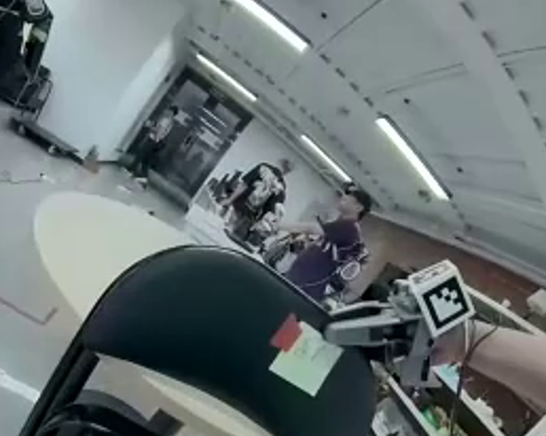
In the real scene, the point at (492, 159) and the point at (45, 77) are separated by 564 centimeters, point to point.
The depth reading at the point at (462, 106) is 289 centimeters.
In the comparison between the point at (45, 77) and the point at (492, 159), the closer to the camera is the point at (492, 159).
